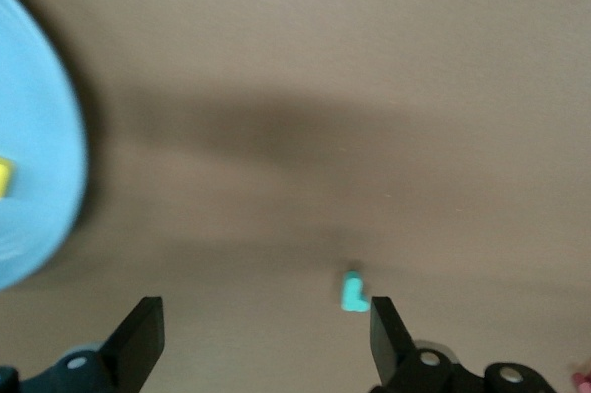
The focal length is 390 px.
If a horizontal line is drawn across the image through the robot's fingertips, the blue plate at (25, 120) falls above it.
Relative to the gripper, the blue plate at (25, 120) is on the left.
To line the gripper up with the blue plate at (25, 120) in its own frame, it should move 13.0 cm to the left and 8.1 cm up.
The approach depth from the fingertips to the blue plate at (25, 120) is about 4.5 cm.
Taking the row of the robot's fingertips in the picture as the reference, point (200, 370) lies below it.
